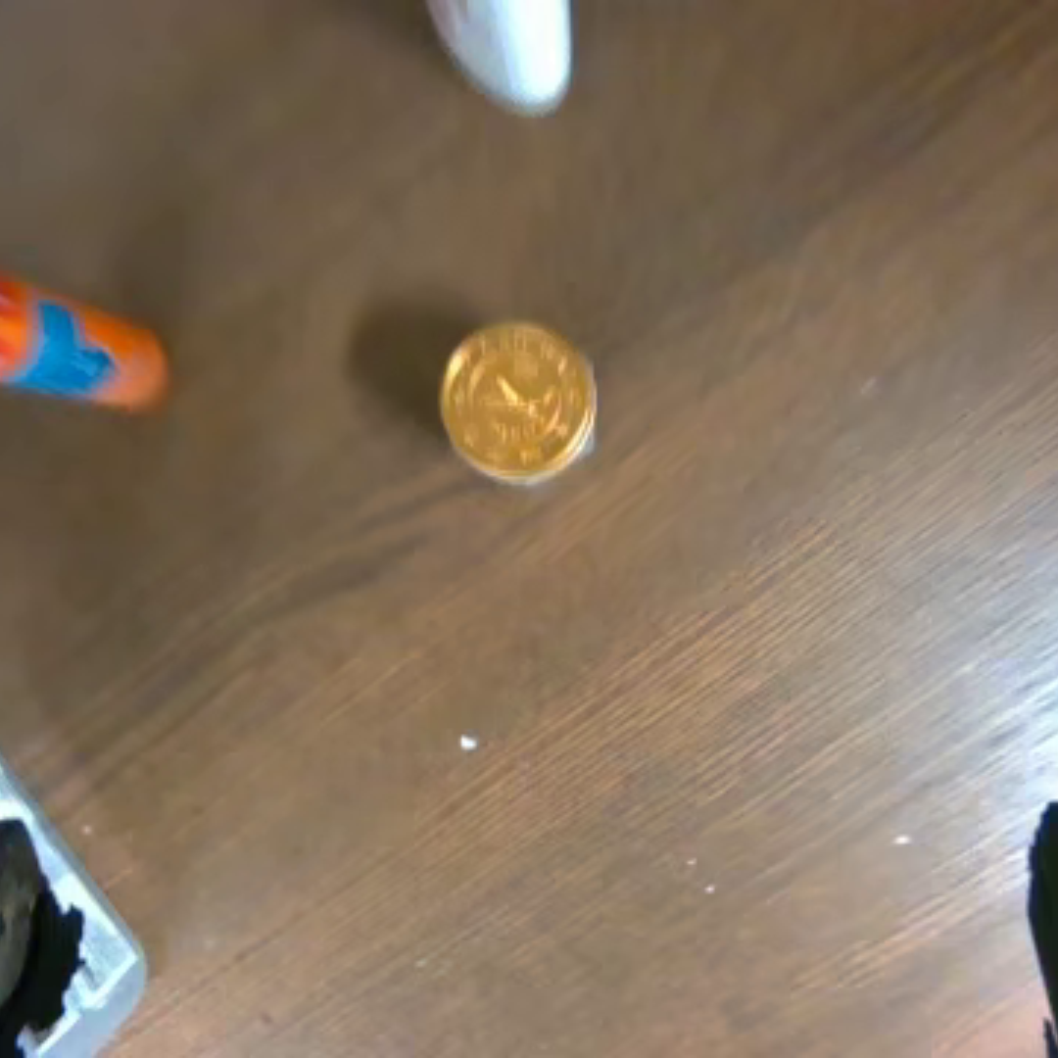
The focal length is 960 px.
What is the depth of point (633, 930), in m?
0.297
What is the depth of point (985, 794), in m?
0.284
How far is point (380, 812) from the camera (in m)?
0.305
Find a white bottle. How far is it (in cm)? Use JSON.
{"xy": [512, 77], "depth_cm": 27.2}
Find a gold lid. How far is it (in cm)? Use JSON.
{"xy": [518, 377], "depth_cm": 24.3}
